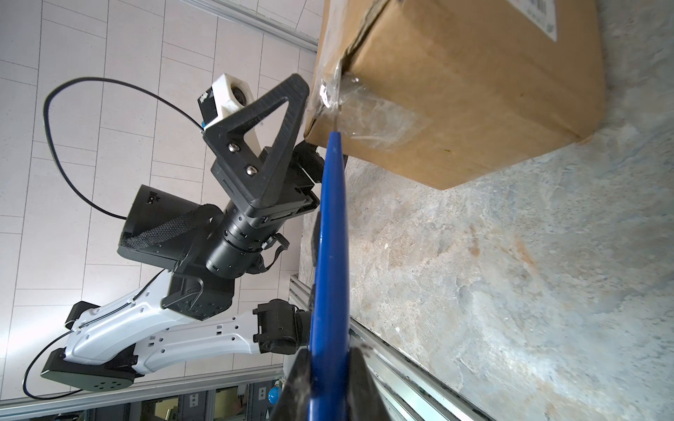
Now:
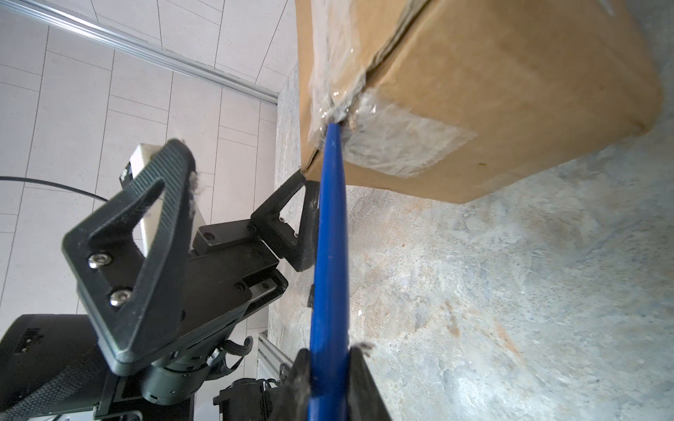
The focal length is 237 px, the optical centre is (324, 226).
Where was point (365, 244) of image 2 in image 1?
[397, 182]
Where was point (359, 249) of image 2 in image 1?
[390, 188]
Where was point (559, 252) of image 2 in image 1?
[591, 165]
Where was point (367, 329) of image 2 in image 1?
[391, 260]
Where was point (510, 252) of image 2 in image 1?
[541, 171]
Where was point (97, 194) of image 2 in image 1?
[155, 136]
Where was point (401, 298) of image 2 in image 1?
[427, 228]
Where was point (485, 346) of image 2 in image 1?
[502, 261]
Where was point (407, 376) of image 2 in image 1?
[425, 295]
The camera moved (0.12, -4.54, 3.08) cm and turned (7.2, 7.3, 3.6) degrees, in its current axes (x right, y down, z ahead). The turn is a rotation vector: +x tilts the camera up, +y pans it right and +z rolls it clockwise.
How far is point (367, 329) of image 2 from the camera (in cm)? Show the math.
Match in image 1: (391, 260)
Lens distortion: small, but non-square pixels can throw off triangulation
Depth by eye ≈ 32.0 cm
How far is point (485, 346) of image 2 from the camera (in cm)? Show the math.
Match in image 1: (502, 261)
Lens distortion: small, but non-square pixels can throw off triangulation
Depth by eye ≈ 19.6 cm
